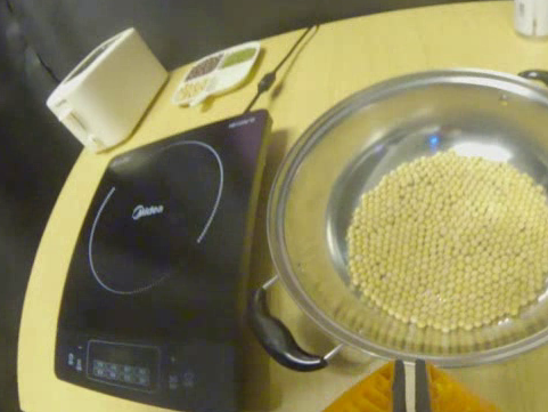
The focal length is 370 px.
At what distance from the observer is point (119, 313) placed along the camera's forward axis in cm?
32.1

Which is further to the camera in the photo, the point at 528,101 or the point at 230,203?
the point at 230,203

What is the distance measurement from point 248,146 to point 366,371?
0.263 m

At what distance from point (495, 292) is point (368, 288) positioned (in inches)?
3.98

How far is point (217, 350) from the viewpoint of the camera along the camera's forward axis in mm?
258

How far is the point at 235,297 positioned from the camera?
278 mm

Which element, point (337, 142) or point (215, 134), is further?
point (215, 134)

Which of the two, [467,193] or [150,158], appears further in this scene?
[150,158]

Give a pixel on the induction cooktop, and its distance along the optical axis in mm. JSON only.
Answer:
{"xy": [162, 260], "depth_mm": 333}

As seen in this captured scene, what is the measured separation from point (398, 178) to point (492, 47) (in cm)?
30.2

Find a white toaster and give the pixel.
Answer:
(108, 86)

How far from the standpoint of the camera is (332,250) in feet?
1.007

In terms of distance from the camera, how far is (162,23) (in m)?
0.608

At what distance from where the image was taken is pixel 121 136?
0.599 m

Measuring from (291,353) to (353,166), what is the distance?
0.198m

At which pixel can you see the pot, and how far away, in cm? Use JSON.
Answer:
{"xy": [452, 215], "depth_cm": 28.3}

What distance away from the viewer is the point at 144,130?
615 millimetres

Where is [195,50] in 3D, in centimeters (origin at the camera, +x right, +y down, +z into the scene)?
(-18.5, -34.5, 67.6)

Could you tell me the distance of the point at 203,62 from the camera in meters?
0.672

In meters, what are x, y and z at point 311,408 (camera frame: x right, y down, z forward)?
(0.015, 0.175, 0.245)
